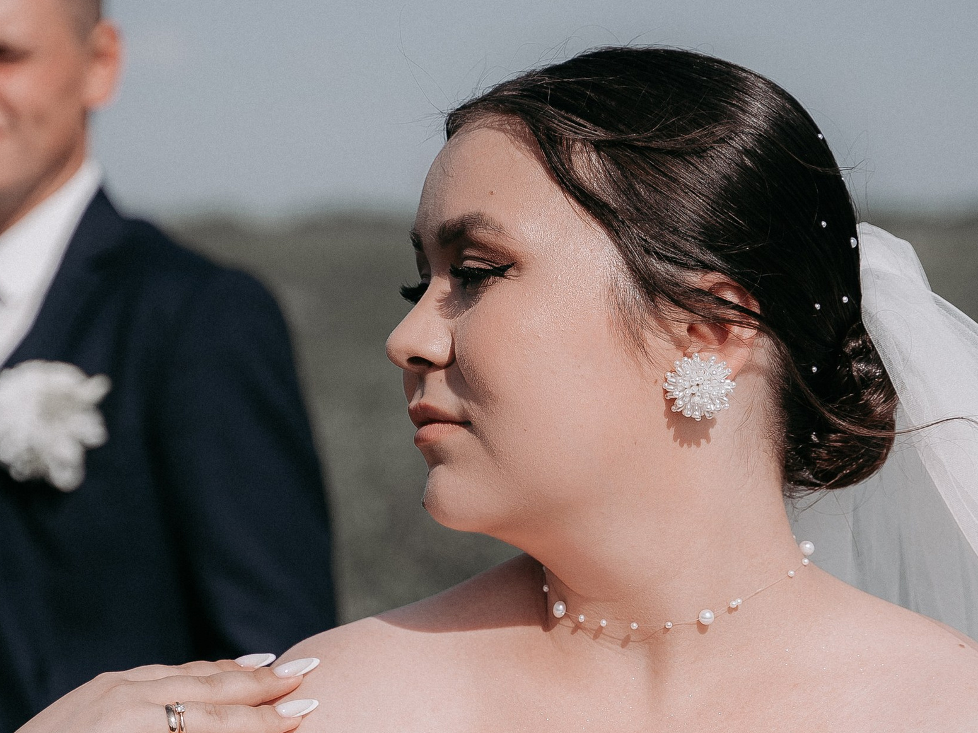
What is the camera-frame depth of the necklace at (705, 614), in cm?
192.0
